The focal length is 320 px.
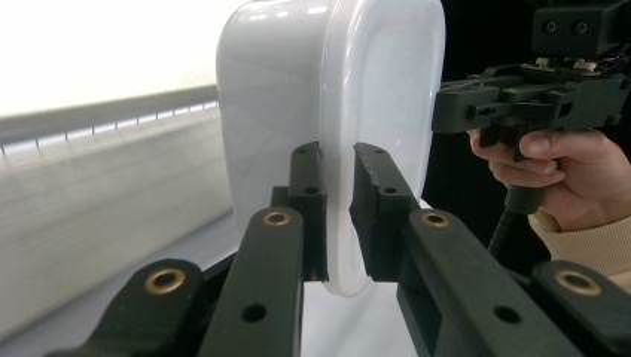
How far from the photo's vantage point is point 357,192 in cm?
10.4

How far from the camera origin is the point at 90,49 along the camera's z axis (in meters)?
0.359

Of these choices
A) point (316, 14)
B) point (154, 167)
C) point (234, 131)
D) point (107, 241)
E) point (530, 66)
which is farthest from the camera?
point (154, 167)

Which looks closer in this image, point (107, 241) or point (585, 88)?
point (585, 88)

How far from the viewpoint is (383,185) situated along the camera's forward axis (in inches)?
3.39

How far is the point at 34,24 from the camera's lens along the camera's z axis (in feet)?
1.069

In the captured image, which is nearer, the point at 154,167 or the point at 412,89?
the point at 412,89

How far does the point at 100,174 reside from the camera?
1.069ft

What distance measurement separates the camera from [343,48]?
0.111 metres

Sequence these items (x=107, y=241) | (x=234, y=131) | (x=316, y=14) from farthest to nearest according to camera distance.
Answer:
(x=107, y=241), (x=234, y=131), (x=316, y=14)

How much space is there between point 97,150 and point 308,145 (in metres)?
0.324

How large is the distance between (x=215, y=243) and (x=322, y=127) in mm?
276

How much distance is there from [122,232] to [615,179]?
1.330 ft

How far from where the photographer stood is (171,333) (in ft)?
0.158

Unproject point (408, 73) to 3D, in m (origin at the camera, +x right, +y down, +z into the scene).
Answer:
(0.052, -0.057, 0.176)

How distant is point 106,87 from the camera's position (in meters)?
0.371

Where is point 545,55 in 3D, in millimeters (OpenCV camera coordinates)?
(167, -88, 231)

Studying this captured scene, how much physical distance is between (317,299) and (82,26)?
0.403 m

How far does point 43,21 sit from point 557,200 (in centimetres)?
51.1

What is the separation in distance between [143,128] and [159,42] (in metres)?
0.115

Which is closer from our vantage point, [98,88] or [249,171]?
[249,171]

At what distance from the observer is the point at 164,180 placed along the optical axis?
35.9 cm

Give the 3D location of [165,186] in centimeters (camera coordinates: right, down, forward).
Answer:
(-16.4, 1.0, 35.5)
